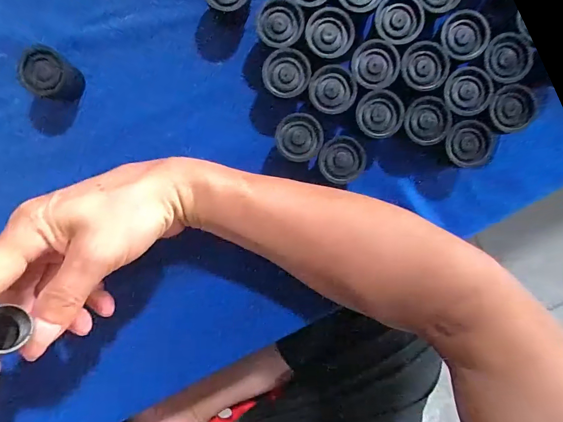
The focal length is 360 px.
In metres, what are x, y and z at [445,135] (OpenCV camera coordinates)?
(0.122, -0.056, 0.265)

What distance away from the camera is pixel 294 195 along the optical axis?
247 mm

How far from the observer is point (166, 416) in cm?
47.2

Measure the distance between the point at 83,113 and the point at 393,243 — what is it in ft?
0.880

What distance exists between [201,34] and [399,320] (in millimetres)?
270

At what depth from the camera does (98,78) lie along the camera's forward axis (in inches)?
11.59

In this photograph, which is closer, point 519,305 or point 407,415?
point 519,305

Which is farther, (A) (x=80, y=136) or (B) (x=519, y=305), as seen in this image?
(A) (x=80, y=136)

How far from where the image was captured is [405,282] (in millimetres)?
243

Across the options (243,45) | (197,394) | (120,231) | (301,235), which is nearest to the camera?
(120,231)

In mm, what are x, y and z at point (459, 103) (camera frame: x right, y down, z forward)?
(132, -79, 264)

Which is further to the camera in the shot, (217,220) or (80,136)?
(80,136)

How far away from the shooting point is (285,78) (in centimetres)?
26.6

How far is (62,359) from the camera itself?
307 millimetres

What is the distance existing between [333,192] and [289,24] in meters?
0.127

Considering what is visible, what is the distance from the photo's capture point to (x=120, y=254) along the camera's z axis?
0.708ft

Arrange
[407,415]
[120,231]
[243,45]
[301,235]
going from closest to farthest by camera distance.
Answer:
[120,231] < [301,235] < [243,45] < [407,415]

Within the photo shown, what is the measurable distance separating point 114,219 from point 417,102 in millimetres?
222

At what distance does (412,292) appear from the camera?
0.243 meters

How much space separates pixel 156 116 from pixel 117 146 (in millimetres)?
42

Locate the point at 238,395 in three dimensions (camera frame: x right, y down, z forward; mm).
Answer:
(-57, 245, 475)

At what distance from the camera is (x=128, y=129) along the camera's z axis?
301 mm

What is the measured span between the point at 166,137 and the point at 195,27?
0.092 metres
